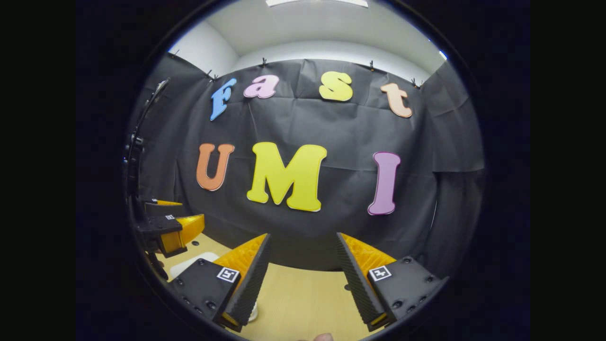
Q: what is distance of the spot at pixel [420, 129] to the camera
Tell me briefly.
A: Close to 27.8 inches.
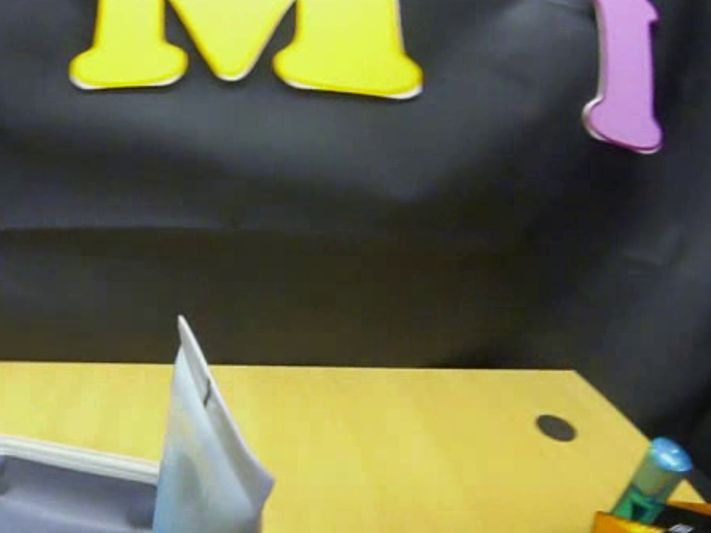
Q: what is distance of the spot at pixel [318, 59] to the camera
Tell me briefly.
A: Close to 19.1 inches.
